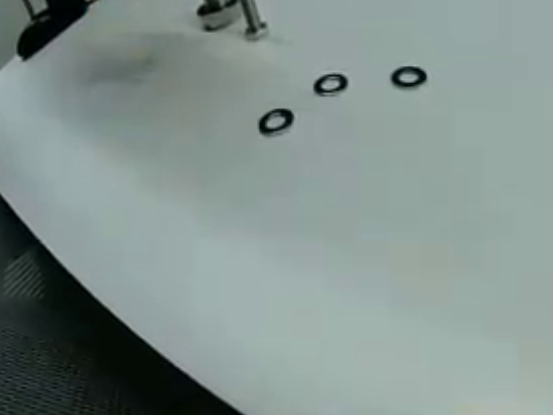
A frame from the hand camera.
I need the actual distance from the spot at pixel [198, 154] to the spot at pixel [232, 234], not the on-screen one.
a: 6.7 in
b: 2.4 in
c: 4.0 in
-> b
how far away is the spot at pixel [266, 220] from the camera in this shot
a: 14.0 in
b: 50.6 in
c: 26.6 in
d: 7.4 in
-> d
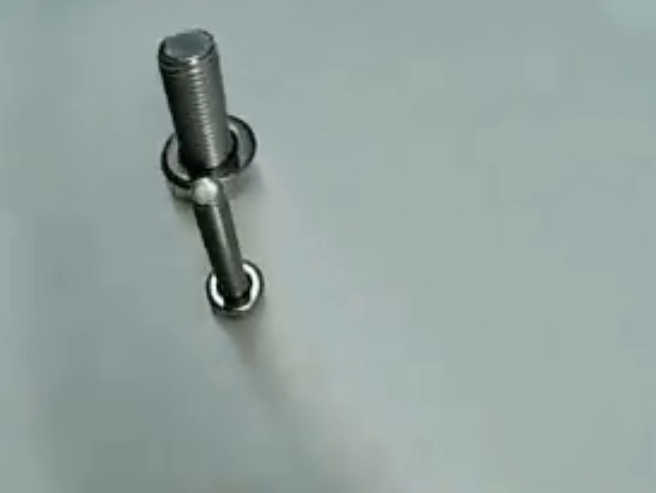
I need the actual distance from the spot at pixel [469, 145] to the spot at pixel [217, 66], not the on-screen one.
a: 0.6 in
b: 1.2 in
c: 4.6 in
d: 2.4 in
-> c
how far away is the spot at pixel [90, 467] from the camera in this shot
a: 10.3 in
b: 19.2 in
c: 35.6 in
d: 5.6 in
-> d
